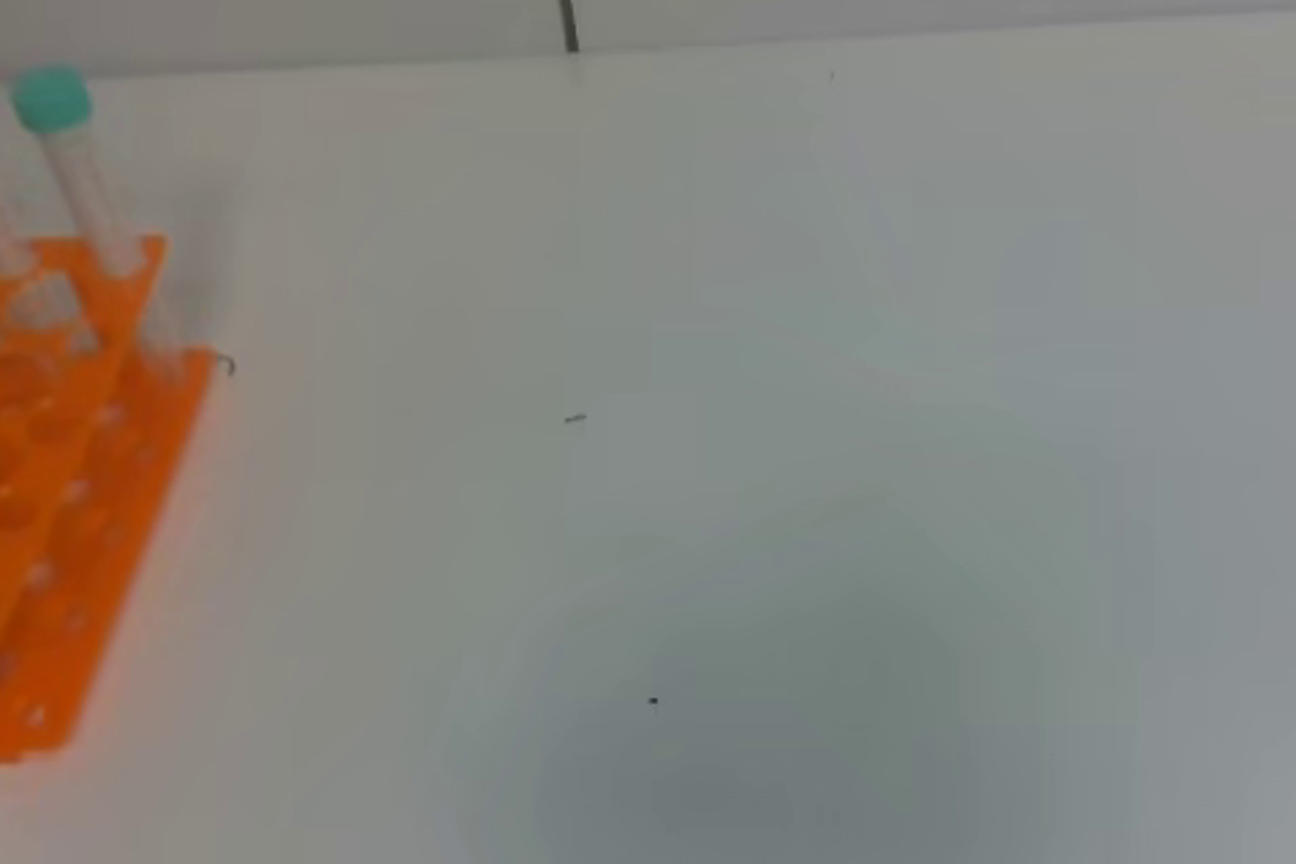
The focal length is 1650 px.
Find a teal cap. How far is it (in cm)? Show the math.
Position in the image: (52, 101)
Endpoints: (15, 110), (84, 87)
Apparent span = sqrt((84 - 15)**2 + (110 - 87)**2) = 73 px
Real span ~ 2.0 cm
Distance from the camera = focal length * real span / apparent span = 1650 * 2.0 / 73 = 45.2 cm
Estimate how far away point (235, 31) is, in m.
0.682
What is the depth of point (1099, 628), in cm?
46.7
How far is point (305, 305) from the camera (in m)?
0.583
